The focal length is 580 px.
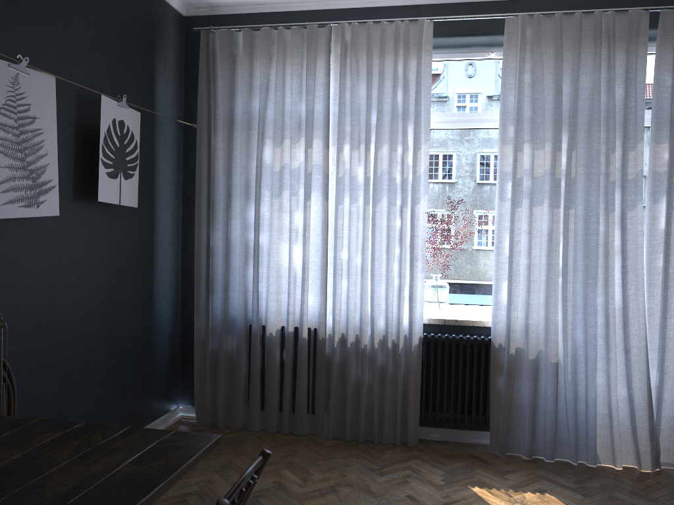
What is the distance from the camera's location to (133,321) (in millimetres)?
3700

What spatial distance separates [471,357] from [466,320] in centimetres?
27

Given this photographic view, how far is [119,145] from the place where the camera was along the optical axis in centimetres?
328

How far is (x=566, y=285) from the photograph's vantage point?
3595mm

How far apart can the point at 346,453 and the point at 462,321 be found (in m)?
1.14

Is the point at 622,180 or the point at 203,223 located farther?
the point at 203,223

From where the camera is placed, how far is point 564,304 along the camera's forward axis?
360 centimetres

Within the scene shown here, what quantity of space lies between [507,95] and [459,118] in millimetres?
465

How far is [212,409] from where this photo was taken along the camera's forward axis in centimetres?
416

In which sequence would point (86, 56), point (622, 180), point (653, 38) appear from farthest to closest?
1. point (653, 38)
2. point (622, 180)
3. point (86, 56)

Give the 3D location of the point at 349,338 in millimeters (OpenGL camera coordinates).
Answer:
(81, -508, -3872)

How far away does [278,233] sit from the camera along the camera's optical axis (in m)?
3.98

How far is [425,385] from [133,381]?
1.89 metres

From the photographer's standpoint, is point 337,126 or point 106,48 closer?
point 106,48

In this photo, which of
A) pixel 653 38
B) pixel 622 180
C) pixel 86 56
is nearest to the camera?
pixel 86 56

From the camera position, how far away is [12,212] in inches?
98.8

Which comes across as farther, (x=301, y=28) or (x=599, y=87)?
(x=301, y=28)

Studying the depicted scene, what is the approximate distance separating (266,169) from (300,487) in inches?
81.4

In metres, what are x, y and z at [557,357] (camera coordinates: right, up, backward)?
(1.37, -0.59, -3.62)

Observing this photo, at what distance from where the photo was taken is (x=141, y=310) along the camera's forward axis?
12.4ft

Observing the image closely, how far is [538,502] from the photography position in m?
3.06

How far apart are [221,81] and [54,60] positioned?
51.1 inches

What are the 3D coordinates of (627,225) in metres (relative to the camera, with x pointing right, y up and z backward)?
(1.75, 0.22, -3.51)
